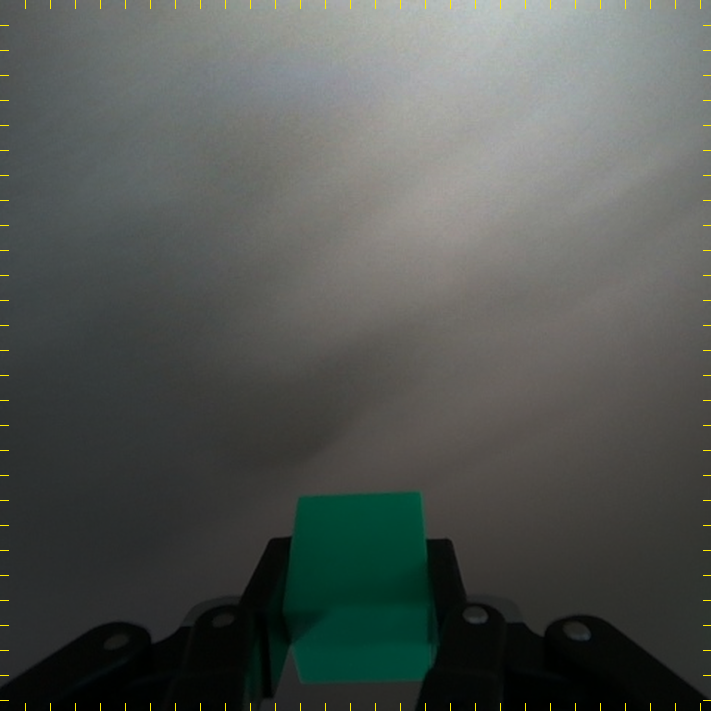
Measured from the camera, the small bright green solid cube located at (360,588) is 0.14 metres away.
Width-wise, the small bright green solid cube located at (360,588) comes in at 0.03 metres.
